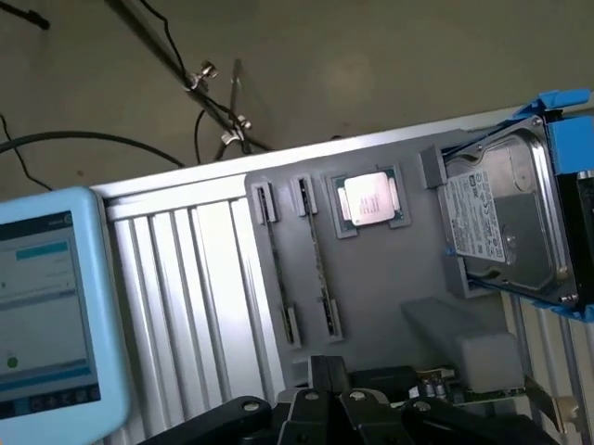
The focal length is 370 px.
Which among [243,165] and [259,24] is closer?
[243,165]

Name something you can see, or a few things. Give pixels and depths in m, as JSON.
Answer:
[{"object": "grey tray", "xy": [389, 278], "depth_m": 0.328}, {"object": "pale blue touchscreen pendant", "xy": [45, 306], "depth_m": 0.311}, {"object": "hard drive", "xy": [506, 223], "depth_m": 0.221}, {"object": "processor chip", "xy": [369, 199], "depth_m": 0.316}]

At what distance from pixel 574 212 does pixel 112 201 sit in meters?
0.355

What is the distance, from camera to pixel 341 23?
3.869 feet

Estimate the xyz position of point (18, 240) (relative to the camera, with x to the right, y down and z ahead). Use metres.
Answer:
(-0.241, 0.012, 0.313)

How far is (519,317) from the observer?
0.334 metres

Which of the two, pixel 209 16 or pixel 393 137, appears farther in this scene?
pixel 209 16

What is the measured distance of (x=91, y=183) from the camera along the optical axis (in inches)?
47.16

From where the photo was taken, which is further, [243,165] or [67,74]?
[67,74]

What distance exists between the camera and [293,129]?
1.172m

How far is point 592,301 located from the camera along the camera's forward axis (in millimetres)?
177

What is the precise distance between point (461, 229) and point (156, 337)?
286 mm

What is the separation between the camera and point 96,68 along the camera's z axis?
1.199m

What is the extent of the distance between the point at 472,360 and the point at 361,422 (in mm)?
129

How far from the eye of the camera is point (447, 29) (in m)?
1.169

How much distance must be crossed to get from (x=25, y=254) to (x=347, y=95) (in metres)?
1.047

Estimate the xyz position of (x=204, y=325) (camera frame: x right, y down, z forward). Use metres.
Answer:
(-0.086, 0.093, 0.341)

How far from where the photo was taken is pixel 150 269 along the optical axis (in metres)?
0.343
